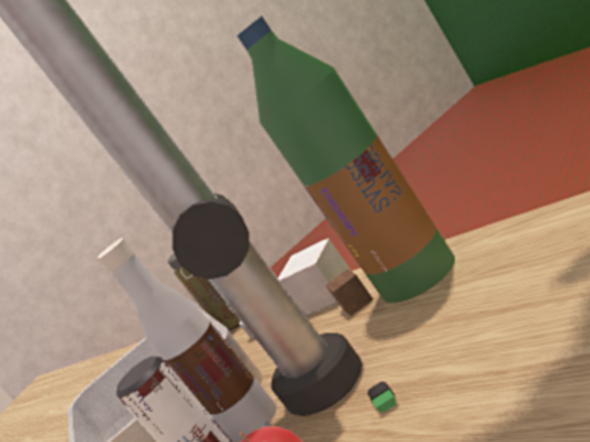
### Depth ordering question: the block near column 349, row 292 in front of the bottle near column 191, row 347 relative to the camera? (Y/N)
N

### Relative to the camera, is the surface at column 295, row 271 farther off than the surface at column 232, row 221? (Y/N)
Y

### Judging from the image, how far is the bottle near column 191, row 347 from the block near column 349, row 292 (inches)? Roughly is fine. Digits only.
8

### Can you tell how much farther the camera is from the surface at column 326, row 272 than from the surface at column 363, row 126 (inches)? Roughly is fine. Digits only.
5

